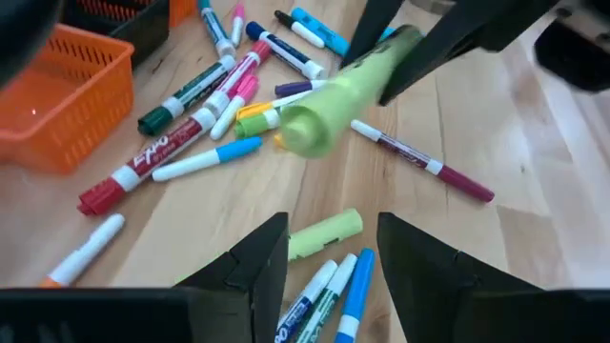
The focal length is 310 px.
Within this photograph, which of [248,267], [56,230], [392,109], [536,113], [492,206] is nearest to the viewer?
[248,267]

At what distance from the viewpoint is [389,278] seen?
3.72 inches

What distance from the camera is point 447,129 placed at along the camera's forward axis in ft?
1.015

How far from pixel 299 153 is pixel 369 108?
23.8 centimetres

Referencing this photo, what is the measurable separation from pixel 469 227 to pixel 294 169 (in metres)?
0.146

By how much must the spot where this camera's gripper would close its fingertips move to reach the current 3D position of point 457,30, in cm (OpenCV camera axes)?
(5.1, -7.7, 1.4)

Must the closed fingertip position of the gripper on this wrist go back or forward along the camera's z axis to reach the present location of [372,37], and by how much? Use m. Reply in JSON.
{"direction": "forward", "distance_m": 0.021}

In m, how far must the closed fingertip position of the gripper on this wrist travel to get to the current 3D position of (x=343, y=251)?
0.116

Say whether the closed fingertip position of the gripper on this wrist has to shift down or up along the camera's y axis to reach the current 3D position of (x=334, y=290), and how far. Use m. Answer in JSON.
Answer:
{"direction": "down", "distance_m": 0.054}

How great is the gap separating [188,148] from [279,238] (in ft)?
0.655

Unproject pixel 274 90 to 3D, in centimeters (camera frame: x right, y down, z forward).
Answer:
(-3.4, -8.6, 31.6)

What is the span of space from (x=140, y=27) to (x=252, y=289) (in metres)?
0.314

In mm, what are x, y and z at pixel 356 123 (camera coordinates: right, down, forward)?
(47, -48, 288)

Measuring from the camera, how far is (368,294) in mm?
202

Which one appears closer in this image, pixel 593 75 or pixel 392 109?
pixel 593 75

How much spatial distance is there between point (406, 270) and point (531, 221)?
0.761ft

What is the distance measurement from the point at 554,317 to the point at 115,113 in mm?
296

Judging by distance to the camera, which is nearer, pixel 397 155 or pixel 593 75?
pixel 593 75

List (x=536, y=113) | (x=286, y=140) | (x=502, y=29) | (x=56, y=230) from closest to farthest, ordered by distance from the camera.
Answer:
(x=286, y=140) → (x=502, y=29) → (x=56, y=230) → (x=536, y=113)

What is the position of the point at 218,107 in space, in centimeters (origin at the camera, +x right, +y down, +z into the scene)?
(-7.8, -5.9, 27.3)

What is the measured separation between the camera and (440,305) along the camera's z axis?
2.62 inches

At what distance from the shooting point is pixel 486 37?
151 mm

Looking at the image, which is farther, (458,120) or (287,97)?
(458,120)

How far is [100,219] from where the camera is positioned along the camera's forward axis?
0.212 metres

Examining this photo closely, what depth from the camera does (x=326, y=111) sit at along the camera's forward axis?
9.0 centimetres

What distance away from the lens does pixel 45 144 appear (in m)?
0.196

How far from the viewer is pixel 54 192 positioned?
221 millimetres
